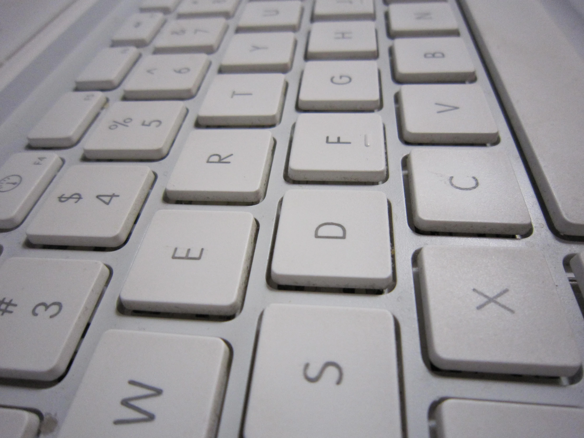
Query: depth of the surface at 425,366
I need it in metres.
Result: about 0.041 m
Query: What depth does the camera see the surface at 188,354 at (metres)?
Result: about 0.043 m
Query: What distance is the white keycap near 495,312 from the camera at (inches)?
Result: about 1.7 in
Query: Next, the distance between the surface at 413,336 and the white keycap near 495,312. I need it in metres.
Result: about 0.009 m
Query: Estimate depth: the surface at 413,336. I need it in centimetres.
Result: about 4.3 cm
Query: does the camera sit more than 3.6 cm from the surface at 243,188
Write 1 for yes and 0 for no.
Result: 1
